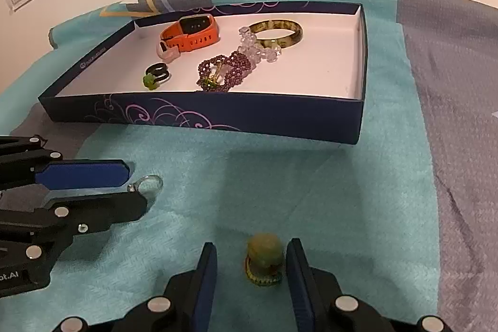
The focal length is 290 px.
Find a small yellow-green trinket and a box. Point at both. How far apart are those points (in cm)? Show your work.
Small yellow-green trinket: at (264, 263), depth ~ 12.0 cm
Box: at (103, 77), depth ~ 28.4 cm
Offset in the image plane ~ 22.8 cm
Depth offset = 28.4 - 12.0 = 16.4 cm
Distance = sqrt(offset in the image plane**2 + depth offset**2) = sqrt(22.8**2 + 16.4**2) = 28.1 cm
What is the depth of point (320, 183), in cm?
15.1
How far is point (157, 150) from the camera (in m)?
0.191
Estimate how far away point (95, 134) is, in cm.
22.0
